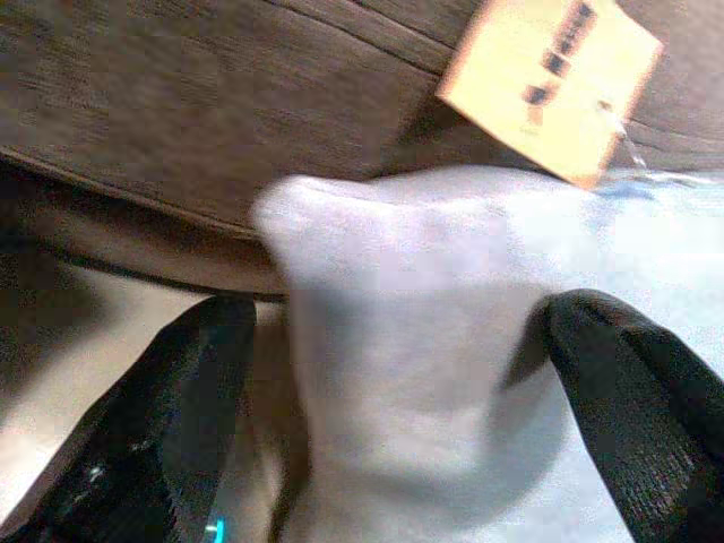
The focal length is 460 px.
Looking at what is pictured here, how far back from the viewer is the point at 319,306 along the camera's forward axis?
0.325ft

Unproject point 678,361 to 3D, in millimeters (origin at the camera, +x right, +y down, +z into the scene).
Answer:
(48, 14, 71)

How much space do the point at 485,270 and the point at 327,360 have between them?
40 millimetres

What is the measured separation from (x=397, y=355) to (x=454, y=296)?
1.8 cm

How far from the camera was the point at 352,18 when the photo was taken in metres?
0.10

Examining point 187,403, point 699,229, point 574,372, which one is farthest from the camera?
point 699,229

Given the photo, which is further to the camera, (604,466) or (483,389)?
(483,389)

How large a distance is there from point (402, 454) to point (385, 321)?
0.116ft

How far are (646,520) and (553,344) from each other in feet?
0.13

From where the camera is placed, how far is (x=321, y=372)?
106mm

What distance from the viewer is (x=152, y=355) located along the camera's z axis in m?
0.07

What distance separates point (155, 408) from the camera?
0.210 ft

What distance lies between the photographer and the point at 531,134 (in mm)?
111

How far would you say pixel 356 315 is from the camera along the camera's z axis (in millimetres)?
99

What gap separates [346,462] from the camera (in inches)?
4.53

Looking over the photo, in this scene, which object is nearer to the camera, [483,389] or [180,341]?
[180,341]

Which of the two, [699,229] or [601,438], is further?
[699,229]

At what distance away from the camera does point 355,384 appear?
0.10m

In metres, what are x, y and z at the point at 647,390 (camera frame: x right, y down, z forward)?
(0.043, 0.019, 0.070)

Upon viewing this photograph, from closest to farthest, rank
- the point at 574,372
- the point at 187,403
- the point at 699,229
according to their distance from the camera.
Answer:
the point at 187,403 → the point at 574,372 → the point at 699,229

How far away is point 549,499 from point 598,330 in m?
0.06

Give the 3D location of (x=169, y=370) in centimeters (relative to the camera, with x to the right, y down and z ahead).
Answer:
(-3.0, 1.5, 7.0)

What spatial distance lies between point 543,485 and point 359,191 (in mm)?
90
